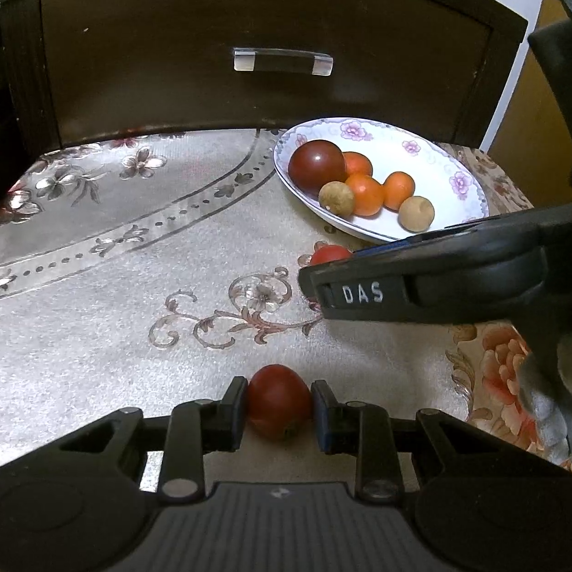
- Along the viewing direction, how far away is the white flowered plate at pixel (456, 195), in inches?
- 10.4in
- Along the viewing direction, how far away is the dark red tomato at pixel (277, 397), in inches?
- 5.4in
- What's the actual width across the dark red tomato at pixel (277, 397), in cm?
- 2.9cm
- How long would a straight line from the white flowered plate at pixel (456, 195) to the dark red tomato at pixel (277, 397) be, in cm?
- 24.5cm
